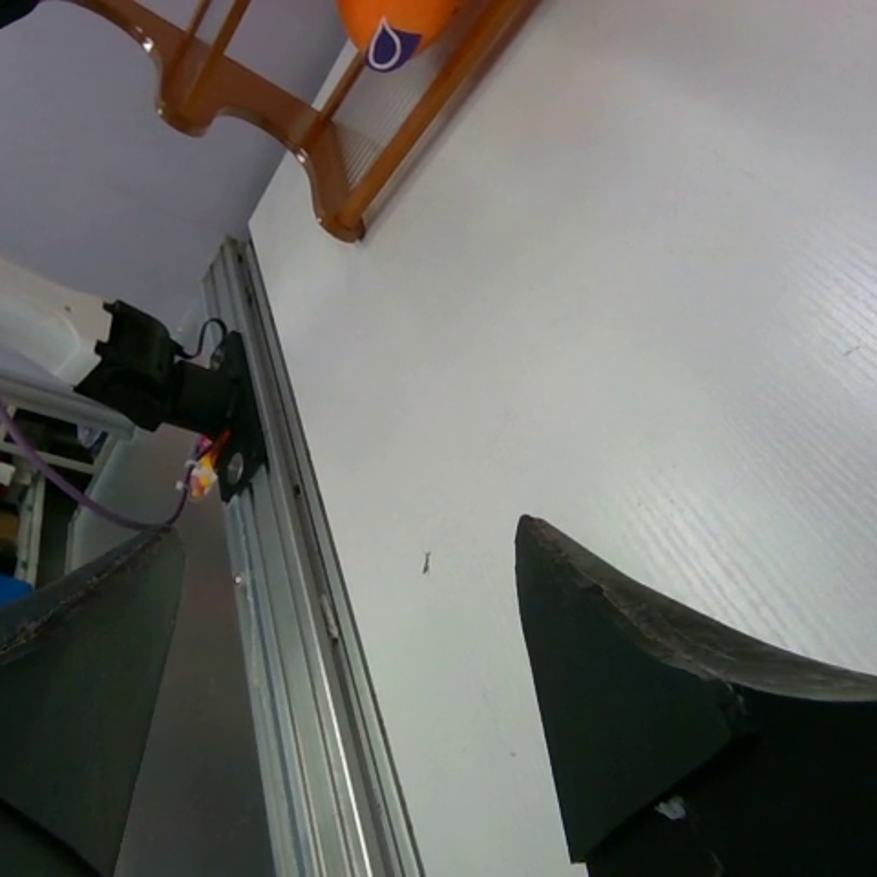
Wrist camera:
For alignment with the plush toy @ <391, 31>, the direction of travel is right.
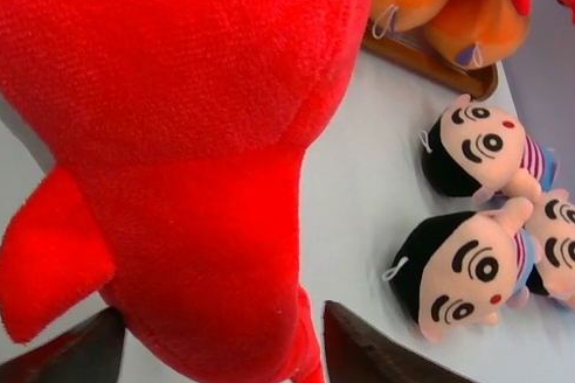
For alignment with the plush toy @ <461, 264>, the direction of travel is right.
